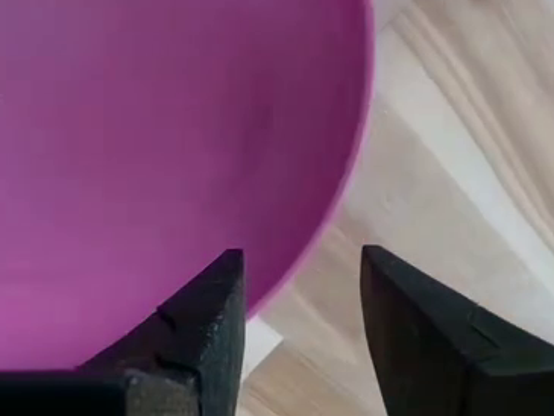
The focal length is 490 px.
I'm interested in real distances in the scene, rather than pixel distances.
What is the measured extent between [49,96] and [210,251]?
70 millimetres

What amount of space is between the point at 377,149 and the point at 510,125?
0.182 feet

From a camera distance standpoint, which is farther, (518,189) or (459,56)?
(518,189)

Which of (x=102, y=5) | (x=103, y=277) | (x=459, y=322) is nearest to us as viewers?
(x=459, y=322)

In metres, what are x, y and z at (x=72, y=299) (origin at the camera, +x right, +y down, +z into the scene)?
(-0.068, 0.030, 0.161)

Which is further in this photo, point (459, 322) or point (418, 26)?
point (418, 26)

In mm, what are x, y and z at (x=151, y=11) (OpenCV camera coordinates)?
(-38, -60, 145)

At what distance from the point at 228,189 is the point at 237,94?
0.103 feet

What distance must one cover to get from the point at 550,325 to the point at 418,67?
0.135 m

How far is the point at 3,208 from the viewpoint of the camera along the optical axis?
150 mm

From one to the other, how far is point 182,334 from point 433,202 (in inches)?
5.70

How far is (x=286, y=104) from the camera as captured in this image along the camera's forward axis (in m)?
0.160

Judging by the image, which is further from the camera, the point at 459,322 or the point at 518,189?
the point at 518,189

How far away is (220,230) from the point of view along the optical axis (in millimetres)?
165

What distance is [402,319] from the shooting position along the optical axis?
81 mm

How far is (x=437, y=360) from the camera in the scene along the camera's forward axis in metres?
0.071

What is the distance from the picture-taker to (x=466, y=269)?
204mm

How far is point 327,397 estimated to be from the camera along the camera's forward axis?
0.670 ft

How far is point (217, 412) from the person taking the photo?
0.072 meters

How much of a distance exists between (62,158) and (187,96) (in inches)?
1.72

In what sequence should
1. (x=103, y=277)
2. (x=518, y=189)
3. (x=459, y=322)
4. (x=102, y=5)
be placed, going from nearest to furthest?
(x=459, y=322), (x=102, y=5), (x=103, y=277), (x=518, y=189)

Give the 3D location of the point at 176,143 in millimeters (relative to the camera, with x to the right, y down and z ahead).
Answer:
(-33, -21, 159)

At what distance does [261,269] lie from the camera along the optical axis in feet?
0.521
